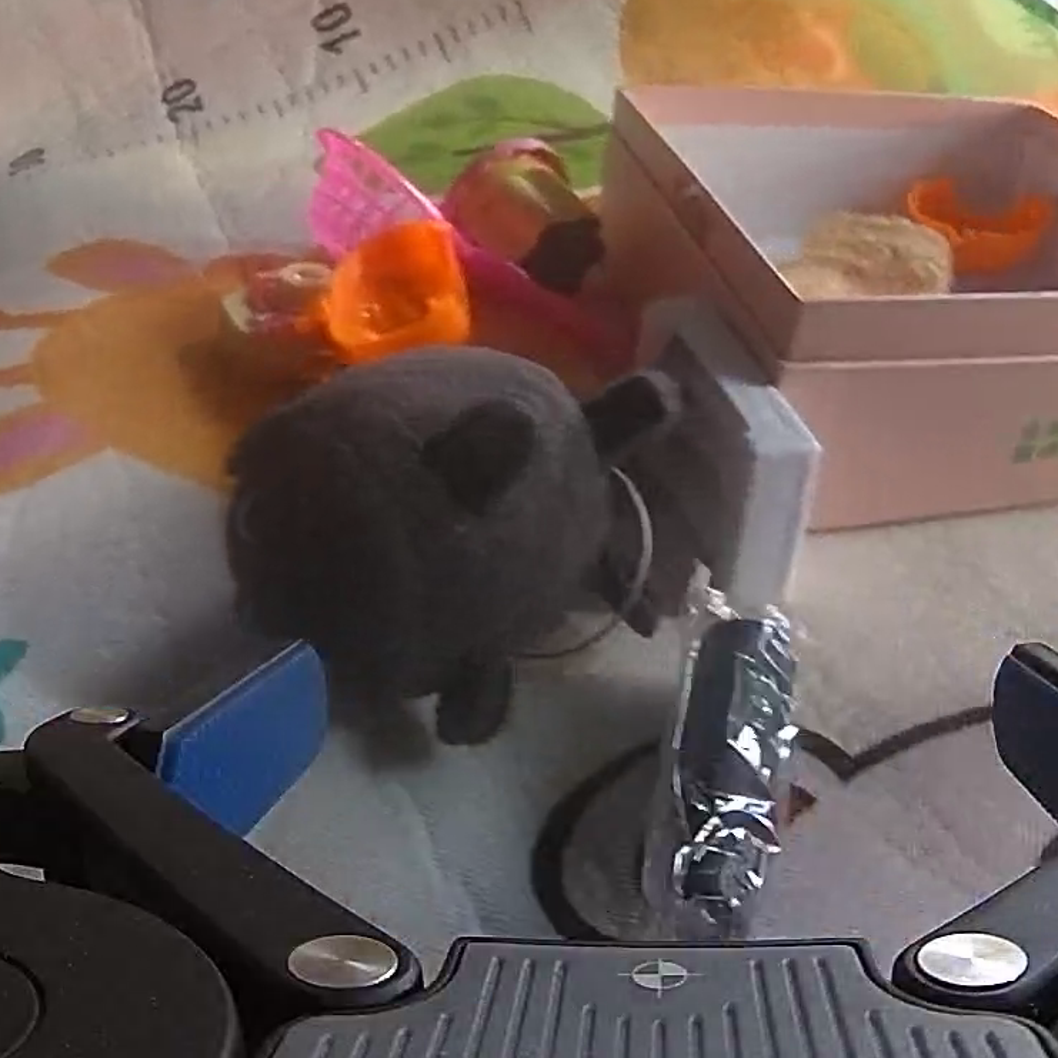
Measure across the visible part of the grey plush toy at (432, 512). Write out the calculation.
Physical size ≈ 7.2 cm
Edge pixels: (382, 699), (477, 348)
Size in pixels = √((477 - 382)² + (699 - 348)²) = 364 px
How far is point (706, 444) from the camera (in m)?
0.242
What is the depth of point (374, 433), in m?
0.190
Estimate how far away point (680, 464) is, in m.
0.252
